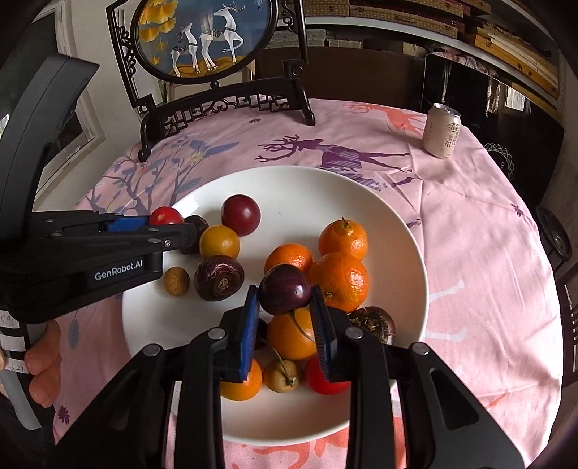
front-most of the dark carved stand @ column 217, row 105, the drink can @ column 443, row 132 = drink can
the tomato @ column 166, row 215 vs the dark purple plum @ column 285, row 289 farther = tomato
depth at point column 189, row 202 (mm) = 224
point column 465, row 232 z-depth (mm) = 197
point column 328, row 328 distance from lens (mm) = 80
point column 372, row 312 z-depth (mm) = 133
